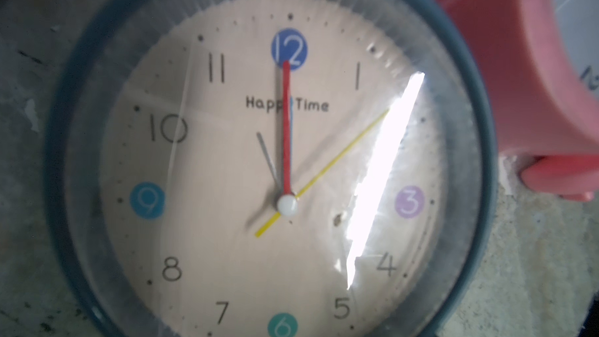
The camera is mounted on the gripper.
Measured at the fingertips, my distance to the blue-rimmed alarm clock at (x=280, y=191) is 2.1 inches.
